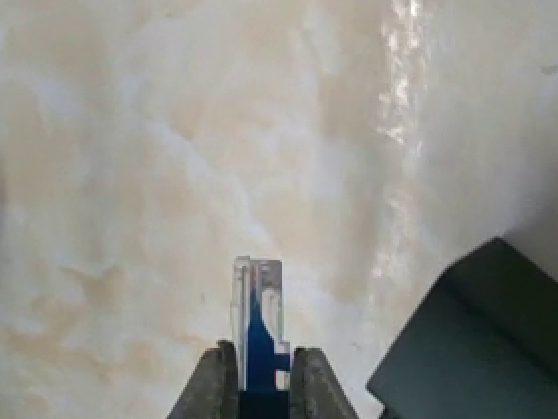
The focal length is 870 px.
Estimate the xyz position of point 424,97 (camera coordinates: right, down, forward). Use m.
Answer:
(0.030, -0.023, 0.178)

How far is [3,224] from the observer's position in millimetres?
279

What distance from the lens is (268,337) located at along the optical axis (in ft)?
0.456

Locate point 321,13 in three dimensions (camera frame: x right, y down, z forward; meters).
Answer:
(0.009, -0.042, 0.188)

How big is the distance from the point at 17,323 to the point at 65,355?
25 mm

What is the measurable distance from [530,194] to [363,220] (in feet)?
0.131

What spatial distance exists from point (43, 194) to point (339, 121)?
4.36 inches

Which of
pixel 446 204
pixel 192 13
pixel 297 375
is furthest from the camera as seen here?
pixel 192 13

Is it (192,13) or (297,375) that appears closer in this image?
(297,375)

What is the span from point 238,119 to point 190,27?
0.083ft

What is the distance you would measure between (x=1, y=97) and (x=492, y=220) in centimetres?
15.9

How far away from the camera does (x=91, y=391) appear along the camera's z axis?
272 millimetres

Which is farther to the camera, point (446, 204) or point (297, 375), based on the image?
point (446, 204)

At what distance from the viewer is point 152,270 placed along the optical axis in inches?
9.51

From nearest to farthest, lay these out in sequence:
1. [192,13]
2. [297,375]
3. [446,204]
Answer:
[297,375] → [446,204] → [192,13]

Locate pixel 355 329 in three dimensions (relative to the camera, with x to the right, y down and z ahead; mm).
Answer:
(18, 28, 203)

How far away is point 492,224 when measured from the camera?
0.175m

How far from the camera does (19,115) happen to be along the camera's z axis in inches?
10.27

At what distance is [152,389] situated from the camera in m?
0.254

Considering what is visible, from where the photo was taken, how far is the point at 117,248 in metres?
0.248

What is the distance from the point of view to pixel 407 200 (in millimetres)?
186

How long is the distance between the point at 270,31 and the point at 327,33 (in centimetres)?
1.5
